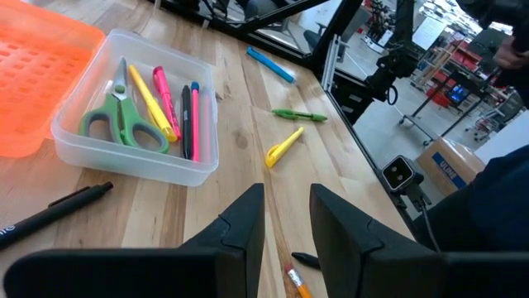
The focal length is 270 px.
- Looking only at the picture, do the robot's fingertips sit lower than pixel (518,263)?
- No
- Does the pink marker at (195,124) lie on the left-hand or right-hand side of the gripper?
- Left
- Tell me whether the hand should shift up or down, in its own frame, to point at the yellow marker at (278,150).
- Down
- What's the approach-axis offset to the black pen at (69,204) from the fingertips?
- 7.0 centimetres
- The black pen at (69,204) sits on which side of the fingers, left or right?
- Left
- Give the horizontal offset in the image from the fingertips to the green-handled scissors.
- 16.2 centimetres to the left
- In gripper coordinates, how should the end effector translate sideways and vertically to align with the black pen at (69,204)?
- 15.3 centimetres to the left, then 4.6 centimetres down
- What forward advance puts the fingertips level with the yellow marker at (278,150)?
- 24.3 centimetres
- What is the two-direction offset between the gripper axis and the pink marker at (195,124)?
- 9.6 centimetres to the left, then 2.4 centimetres down
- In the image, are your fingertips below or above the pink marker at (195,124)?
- Below
